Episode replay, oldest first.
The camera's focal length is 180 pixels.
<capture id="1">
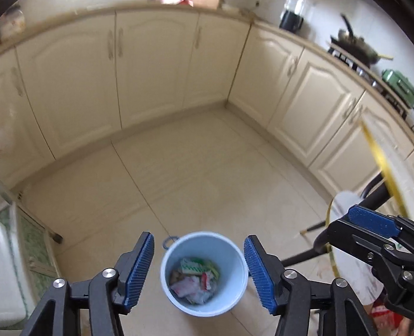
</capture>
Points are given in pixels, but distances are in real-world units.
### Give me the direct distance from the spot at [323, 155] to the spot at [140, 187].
It comes to 120.3 cm.

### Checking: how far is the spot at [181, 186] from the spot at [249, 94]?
Approximately 96.2 cm.

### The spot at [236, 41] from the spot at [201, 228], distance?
That's roughly 124.5 cm.

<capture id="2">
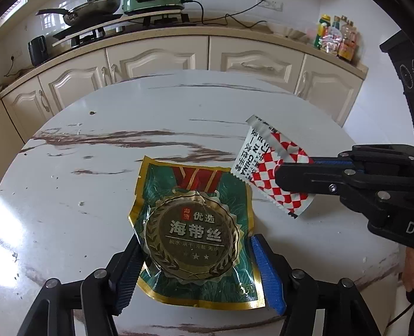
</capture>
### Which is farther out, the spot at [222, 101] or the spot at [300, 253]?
The spot at [222, 101], it's more distant.

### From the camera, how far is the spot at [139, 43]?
Roughly 64.2 cm from the viewpoint.

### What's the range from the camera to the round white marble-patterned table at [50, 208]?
Around 18.3 cm.

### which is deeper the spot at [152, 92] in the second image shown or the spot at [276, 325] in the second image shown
The spot at [152, 92] in the second image shown is further away.

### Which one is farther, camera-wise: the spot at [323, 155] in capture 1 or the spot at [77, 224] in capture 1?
The spot at [323, 155] in capture 1 sits farther back.

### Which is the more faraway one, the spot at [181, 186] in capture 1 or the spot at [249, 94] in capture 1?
The spot at [249, 94] in capture 1 is the more distant one.

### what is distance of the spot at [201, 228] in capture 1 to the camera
90.6 cm from the camera.

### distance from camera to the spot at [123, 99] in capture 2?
The depth is 36.6 cm.

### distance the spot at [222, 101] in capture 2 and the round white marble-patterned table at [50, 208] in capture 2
About 34.0 cm.

